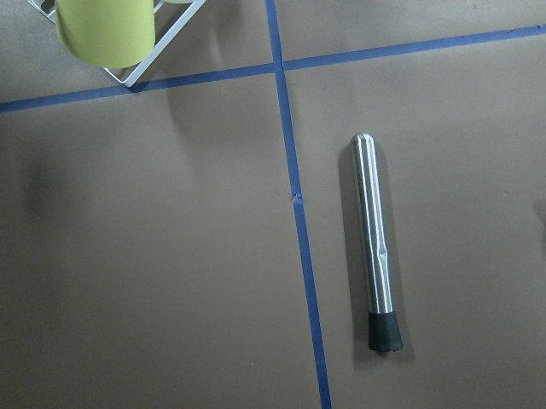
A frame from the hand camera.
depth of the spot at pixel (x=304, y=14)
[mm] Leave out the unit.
402
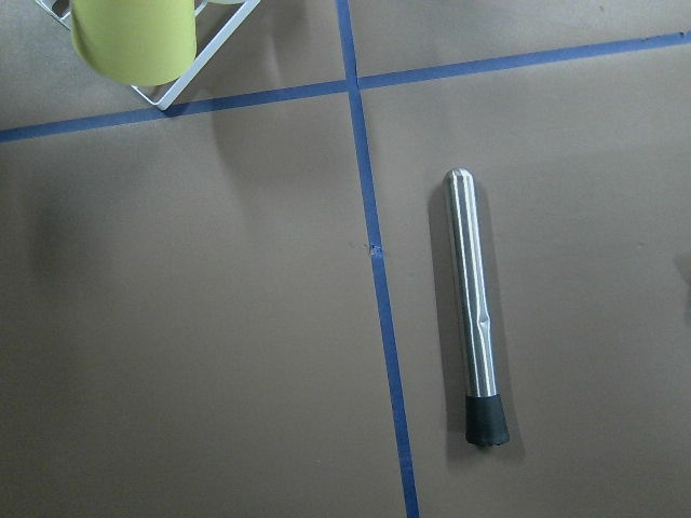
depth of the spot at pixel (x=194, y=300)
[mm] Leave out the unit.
398
